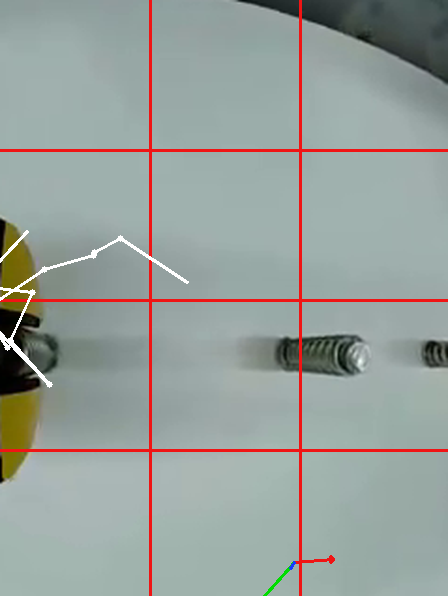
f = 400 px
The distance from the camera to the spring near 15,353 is 4.0 inches.
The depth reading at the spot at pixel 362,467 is 7.7 inches.
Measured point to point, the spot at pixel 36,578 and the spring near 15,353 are 4.9 inches apart.
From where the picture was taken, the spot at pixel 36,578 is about 5.4 inches away.
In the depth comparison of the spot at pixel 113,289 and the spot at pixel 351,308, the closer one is the spot at pixel 113,289.
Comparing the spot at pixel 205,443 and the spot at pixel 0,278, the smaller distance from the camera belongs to the spot at pixel 0,278.
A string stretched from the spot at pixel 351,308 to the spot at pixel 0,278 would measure 6.7 inches.
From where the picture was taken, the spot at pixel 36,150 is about 6.4 inches away.
